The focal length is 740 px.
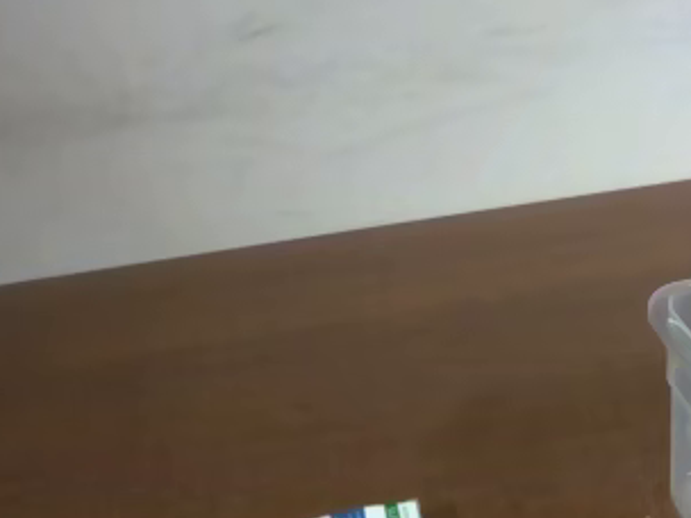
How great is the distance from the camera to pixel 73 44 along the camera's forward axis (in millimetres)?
555

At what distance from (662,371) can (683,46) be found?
30.5cm

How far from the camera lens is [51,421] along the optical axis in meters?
0.445

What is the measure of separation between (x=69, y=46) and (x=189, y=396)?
277 millimetres

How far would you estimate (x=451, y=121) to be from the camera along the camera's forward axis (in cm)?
58.8

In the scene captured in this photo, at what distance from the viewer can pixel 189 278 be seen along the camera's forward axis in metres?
0.589

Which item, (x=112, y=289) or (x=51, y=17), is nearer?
(x=51, y=17)

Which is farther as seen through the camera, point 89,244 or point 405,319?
point 89,244

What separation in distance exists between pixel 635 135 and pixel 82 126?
43.4 centimetres

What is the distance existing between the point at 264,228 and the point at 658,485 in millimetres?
389

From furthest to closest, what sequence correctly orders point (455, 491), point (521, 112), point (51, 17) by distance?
point (521, 112) > point (51, 17) > point (455, 491)

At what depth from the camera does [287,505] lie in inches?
13.70

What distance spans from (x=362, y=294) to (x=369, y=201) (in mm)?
117

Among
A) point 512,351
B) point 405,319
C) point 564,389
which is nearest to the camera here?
point 564,389

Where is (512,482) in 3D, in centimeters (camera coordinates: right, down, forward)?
(7.9, 10.5, 33.5)

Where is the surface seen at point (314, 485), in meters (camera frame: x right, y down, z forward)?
(-0.014, 0.110, 0.358)

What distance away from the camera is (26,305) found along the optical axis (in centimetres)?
59.2

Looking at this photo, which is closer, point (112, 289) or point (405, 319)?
point (405, 319)

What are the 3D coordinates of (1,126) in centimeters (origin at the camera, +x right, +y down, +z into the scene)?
(-25.1, -9.7, 57.7)

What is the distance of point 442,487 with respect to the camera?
13.40 inches

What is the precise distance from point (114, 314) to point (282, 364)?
162 millimetres

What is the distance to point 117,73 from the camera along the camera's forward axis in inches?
22.24

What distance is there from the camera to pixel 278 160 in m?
0.597
